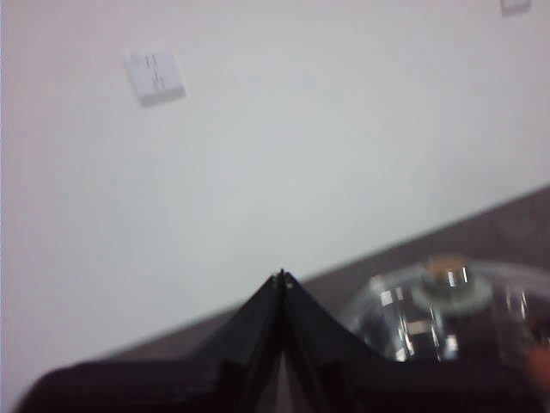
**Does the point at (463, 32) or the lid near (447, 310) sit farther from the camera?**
The point at (463, 32).

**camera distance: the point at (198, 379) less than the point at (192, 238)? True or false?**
True.

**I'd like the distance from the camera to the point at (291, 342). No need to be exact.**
10 centimetres.

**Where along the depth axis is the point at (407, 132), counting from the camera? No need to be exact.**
87 centimetres.

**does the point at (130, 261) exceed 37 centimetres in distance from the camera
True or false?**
True.

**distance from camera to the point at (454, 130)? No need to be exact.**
90 centimetres.

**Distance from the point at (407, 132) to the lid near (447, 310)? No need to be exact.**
60 centimetres.

